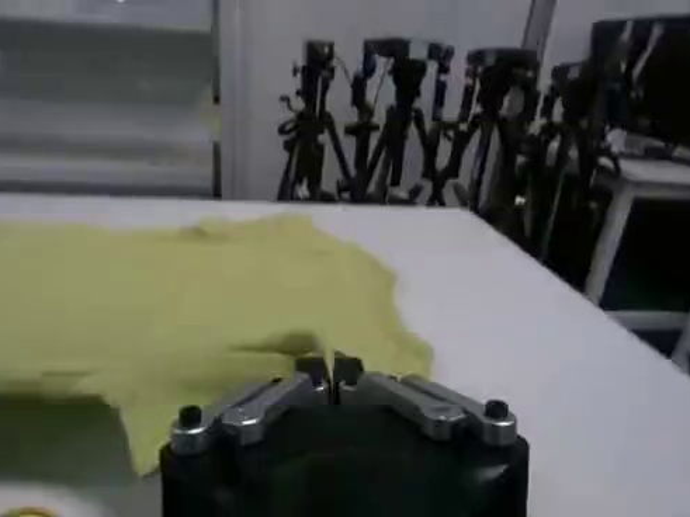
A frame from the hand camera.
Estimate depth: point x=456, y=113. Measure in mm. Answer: Looks like 1663 millimetres.
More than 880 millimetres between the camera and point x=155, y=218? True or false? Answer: false
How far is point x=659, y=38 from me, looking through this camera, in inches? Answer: Somewhere near 57.2 inches.
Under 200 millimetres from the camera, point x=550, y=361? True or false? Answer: false
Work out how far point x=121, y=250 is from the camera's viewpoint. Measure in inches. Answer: It's about 20.4 inches away.
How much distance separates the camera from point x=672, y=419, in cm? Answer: The depth is 35.5 centimetres.
